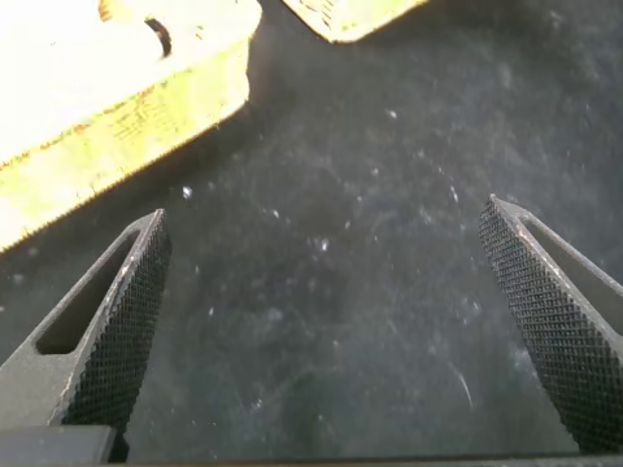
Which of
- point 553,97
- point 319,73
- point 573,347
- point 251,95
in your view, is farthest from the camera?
point 553,97

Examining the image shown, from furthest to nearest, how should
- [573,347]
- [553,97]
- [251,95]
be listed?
[553,97]
[251,95]
[573,347]

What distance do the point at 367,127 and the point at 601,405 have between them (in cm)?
25.7

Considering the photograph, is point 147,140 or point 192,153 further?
point 192,153

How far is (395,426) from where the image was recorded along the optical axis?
0.735ft

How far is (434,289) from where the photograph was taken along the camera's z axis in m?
0.263

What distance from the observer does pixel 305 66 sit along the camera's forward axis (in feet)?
1.050

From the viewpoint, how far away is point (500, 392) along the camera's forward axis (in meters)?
0.244

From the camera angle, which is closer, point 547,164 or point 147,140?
point 147,140

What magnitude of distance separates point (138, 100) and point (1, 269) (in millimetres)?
117

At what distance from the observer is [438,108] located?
0.329m

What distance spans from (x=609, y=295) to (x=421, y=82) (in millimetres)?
289

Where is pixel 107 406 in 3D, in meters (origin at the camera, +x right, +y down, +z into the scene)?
(-0.040, 0.034, 0.080)

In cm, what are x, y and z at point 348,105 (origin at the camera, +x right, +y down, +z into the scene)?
(2.7, -9.5, 31.2)

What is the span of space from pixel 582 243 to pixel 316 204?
19.2 centimetres

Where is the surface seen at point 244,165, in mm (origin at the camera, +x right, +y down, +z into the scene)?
(-44, -45, 273)

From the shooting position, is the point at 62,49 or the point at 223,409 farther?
the point at 62,49

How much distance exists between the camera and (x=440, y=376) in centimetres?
24.1

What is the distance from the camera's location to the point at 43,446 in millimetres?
59

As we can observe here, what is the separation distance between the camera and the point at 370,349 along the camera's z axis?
9.40 inches

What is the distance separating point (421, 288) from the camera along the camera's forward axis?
26.1cm

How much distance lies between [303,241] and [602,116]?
0.291 metres

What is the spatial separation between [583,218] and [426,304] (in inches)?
5.85
